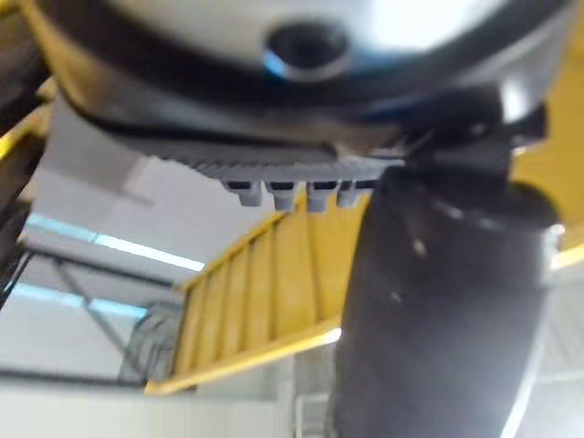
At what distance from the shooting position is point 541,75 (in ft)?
0.137

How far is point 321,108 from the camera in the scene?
46mm

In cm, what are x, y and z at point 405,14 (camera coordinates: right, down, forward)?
(1.4, -2.9, 3.6)

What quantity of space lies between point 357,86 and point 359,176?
0.140 ft

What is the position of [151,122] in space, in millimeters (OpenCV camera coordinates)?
(-28, -20, 49)

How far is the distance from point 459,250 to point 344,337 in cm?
3.4

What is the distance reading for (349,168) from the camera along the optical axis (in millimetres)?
73

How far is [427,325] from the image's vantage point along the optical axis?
0.051 m

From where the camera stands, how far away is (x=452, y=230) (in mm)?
46

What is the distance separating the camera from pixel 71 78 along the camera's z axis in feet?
0.150

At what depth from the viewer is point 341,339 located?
2.67 inches

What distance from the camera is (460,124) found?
48mm

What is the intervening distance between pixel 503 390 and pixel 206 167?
7.7 centimetres

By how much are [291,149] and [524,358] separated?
56 mm

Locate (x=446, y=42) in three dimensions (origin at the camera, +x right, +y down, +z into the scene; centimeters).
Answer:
(2.0, -2.7, 3.8)

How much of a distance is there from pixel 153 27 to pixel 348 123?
0.032 metres

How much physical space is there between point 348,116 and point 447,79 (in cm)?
1.5

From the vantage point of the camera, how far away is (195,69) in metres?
0.043
